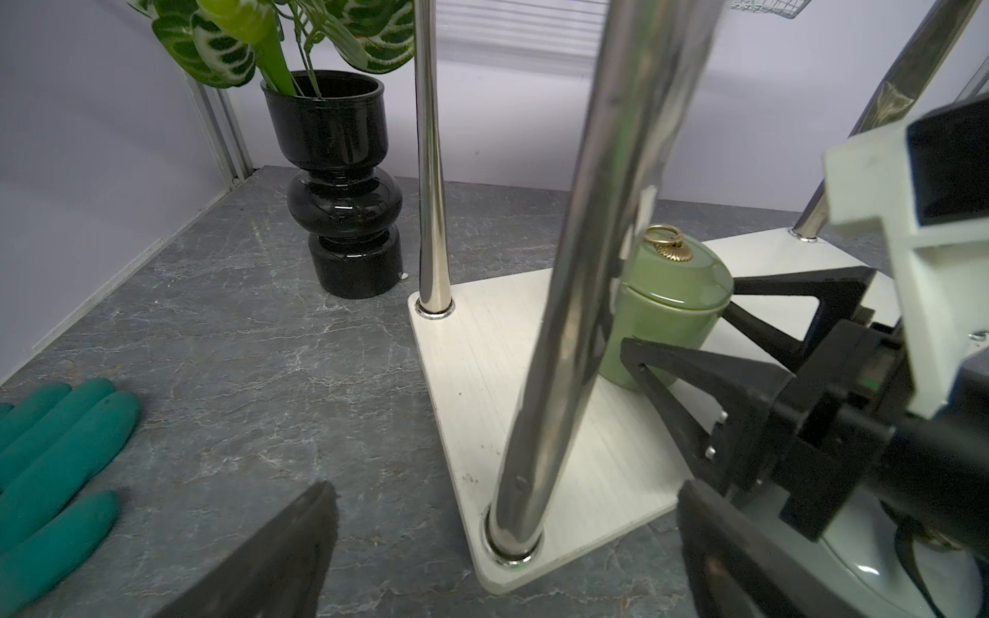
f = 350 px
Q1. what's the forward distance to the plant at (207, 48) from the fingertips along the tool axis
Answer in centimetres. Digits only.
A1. 15.4

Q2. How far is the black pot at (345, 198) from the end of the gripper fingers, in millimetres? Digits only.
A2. 287

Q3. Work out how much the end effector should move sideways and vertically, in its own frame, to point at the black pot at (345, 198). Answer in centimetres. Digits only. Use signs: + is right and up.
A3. (-13.6, 2.8)

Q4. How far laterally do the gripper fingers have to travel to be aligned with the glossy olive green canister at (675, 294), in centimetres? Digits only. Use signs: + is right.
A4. 9.3

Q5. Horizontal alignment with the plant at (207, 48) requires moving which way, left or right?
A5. left

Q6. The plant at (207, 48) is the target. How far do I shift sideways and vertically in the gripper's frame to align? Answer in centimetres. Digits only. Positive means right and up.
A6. (-15.1, 11.8)

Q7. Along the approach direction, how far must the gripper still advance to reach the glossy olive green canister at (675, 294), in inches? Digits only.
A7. 4.1

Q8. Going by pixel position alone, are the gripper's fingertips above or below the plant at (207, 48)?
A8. below

